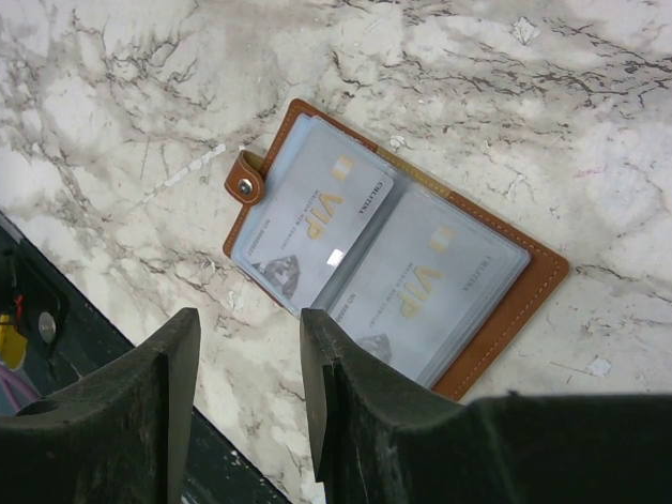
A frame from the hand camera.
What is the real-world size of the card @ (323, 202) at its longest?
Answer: I'd put the card @ (323, 202) at 9.0 cm.
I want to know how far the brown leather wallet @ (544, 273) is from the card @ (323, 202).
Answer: It comes to 10.5 cm.
